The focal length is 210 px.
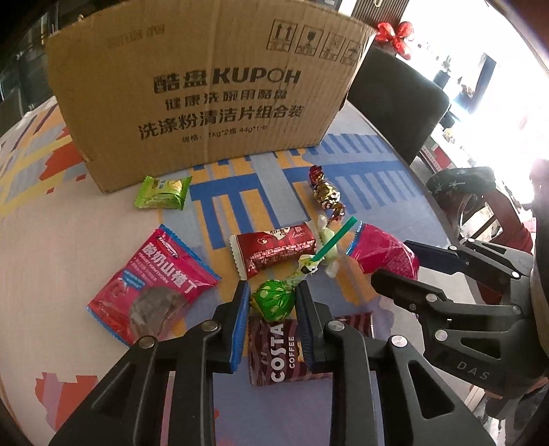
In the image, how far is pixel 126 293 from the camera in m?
0.102

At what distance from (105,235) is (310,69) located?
8.01 inches

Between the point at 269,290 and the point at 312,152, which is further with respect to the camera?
the point at 312,152

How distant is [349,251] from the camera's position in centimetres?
13.6

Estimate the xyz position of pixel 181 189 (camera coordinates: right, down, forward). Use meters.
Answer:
(-0.070, -0.034, 0.149)

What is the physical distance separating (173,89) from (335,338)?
158mm

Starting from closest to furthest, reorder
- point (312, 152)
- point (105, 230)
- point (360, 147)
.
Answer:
point (105, 230) < point (312, 152) < point (360, 147)

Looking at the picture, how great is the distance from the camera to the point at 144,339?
0.064 metres

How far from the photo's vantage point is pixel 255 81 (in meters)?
0.118

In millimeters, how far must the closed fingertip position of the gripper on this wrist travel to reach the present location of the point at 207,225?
67

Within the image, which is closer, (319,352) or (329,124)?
(319,352)

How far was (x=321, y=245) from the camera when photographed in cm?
15.9

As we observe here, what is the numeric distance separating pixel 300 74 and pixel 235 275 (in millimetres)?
154

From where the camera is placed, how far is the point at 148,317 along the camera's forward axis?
4.03 inches

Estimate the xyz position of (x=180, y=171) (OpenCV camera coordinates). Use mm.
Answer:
(-81, -55, 169)

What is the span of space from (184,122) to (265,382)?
0.181 meters

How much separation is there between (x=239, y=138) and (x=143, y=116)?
0.084 meters

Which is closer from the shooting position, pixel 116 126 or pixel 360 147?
pixel 116 126

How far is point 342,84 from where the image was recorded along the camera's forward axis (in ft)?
0.468

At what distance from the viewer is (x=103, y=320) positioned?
93mm

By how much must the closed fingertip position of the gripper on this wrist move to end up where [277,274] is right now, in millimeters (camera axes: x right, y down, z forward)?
(4, -6, 15)

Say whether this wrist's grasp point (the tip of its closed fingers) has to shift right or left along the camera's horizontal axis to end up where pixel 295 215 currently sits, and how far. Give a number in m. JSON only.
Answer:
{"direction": "right", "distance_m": 0.019}

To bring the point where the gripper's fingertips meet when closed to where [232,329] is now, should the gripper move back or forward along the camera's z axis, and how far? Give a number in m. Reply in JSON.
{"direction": "back", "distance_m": 0.052}

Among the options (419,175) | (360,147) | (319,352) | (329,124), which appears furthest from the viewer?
(419,175)

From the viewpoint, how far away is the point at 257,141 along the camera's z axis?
0.177 metres

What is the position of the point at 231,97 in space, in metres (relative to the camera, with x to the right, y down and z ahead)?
(-0.028, -0.095, 0.124)

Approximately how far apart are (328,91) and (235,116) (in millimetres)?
83
